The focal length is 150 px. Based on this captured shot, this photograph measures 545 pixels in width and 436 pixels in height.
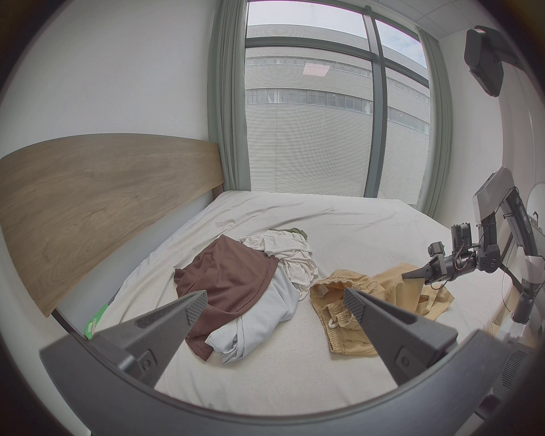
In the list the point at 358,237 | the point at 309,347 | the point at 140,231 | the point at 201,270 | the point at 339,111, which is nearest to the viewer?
the point at 309,347

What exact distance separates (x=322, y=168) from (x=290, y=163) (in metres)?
0.340

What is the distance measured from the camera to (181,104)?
72.8 centimetres

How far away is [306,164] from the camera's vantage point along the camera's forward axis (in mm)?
1434

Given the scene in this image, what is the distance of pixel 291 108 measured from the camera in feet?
4.062

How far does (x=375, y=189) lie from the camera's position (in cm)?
140.7

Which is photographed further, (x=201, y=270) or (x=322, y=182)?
(x=322, y=182)

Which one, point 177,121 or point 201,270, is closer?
point 201,270

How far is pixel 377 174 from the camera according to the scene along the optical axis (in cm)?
134.2

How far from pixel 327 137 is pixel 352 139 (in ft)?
0.912

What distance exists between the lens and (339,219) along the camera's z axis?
84.7 centimetres

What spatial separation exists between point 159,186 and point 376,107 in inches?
79.25

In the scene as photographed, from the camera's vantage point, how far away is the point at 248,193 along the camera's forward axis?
4.399 ft

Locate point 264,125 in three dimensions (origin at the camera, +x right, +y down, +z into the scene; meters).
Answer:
(-0.067, -0.916, 1.306)

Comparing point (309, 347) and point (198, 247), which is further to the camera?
point (198, 247)

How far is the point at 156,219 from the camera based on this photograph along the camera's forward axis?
56.2 cm

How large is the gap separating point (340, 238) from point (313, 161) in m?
1.023

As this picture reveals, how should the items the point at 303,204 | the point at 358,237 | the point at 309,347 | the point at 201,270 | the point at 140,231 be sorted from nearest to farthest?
1. the point at 309,347
2. the point at 201,270
3. the point at 140,231
4. the point at 358,237
5. the point at 303,204

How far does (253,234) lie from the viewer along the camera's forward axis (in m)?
0.676

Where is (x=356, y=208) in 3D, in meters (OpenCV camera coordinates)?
(0.649, -0.074, 1.043)

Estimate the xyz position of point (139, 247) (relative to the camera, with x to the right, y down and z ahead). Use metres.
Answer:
(-0.560, 0.123, 0.488)

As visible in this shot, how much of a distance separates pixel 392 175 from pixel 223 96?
190.8 cm

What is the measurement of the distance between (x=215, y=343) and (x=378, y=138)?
1.910 m
